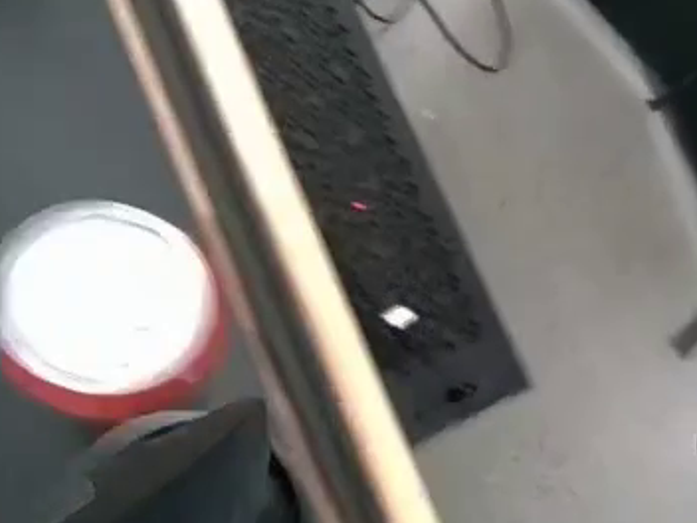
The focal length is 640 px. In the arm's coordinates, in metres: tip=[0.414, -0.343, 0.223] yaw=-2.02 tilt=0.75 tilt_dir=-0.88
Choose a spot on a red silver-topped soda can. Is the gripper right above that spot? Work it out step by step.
Red silver-topped soda can: at (103, 296)
Going straight down, the gripper lands at: (278, 487)
Gap right in the picture ≈ -0.072 m
Gap up in the picture ≈ 0.043 m
Picture right, in the arm's axes = (cos(yaw), sin(yaw)) = (cos(-2.02), sin(-2.02)) = (-0.434, -0.901)
Picture up, in the arm's axes = (-sin(yaw), cos(yaw)) = (0.901, -0.434)
Move = gap right · picture right + gap up · picture up = -0.072 · (-0.434, -0.901) + 0.043 · (0.901, -0.434) = (0.070, 0.046) m
Goal = tip + move = (0.414, -0.343) + (0.070, 0.046) = (0.484, -0.297) m
Length of the move = √(0.070² + 0.046²) = 0.084 m
Lined up (within 0.02 m)? 0.084 ≥ 0.02, so no
